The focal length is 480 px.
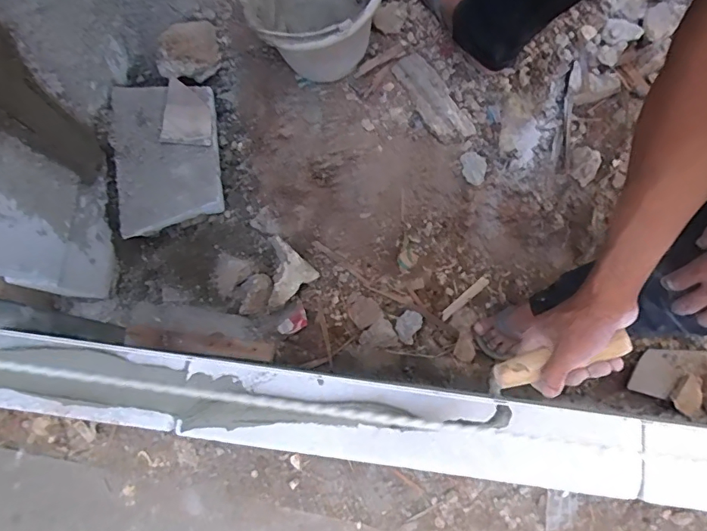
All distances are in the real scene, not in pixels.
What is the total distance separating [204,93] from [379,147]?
0.374m

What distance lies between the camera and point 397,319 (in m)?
1.048

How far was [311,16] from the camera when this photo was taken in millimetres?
920

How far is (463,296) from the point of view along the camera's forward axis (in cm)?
105.1

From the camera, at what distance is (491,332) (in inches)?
39.90

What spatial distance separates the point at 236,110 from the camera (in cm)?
100.8

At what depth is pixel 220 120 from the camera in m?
1.021

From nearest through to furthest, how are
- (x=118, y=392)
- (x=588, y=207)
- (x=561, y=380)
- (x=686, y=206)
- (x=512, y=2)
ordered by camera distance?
(x=686, y=206) → (x=561, y=380) → (x=118, y=392) → (x=512, y=2) → (x=588, y=207)

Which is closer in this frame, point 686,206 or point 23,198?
point 686,206

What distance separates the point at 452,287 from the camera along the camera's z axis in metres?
1.061

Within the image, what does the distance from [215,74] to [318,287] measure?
0.495 meters

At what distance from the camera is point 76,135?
84.9 cm

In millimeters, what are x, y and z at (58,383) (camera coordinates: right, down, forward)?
(-374, 150, 609)

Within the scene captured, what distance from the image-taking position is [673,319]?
63.2 cm

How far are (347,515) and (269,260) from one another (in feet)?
3.577

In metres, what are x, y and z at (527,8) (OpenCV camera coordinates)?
(0.253, -0.373, 0.700)

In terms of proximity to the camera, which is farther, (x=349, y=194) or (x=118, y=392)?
(x=349, y=194)

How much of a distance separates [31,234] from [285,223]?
0.462 m

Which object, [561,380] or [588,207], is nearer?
[561,380]

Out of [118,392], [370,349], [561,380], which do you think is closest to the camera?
[561,380]

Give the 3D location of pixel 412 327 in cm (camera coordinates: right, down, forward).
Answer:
(12.7, 13.2, 103.3)

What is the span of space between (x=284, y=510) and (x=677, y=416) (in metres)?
1.273

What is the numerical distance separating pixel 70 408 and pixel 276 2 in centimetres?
74.7
